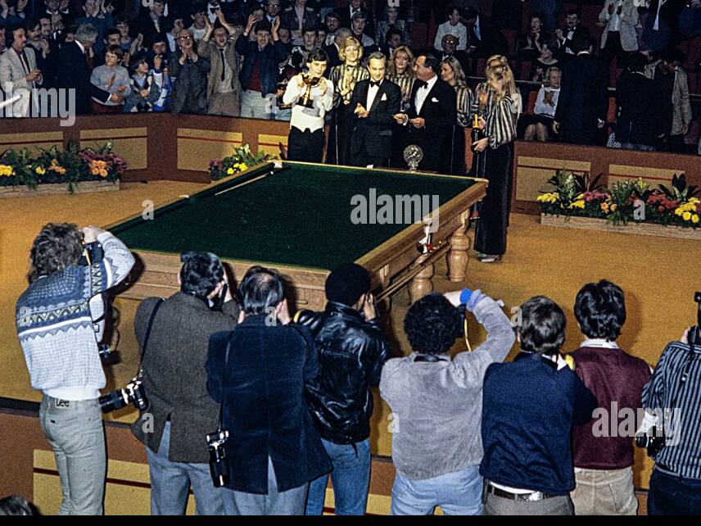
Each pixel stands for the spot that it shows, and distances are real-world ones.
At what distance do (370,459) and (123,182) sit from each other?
11320 mm

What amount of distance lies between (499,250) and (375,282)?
15.0 ft

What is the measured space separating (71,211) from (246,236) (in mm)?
5921

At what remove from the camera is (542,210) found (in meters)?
15.4

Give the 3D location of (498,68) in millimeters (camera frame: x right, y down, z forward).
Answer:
(1471, -1936, 12828)

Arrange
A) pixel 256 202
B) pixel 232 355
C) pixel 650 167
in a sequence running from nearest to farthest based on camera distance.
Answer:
pixel 232 355
pixel 256 202
pixel 650 167

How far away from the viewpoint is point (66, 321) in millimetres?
6249

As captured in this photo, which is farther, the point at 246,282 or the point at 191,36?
the point at 191,36

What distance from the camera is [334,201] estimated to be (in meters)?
11.1

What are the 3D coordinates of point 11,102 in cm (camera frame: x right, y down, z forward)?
(-421, -199, 1624)

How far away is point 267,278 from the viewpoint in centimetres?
574

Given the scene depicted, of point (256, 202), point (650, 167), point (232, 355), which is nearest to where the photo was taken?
point (232, 355)

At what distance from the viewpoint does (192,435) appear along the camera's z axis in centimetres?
607

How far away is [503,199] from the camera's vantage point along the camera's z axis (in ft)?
43.7

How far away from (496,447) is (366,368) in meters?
0.72

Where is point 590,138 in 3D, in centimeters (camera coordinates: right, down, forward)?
(303, -157, 1627)

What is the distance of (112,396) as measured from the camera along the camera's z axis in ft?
21.0

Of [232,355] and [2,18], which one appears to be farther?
[2,18]

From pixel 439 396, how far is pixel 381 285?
3.71m

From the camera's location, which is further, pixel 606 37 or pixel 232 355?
pixel 606 37

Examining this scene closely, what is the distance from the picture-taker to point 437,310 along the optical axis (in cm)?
548

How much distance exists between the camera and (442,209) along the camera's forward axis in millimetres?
10835

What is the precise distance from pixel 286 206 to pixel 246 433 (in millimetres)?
5280
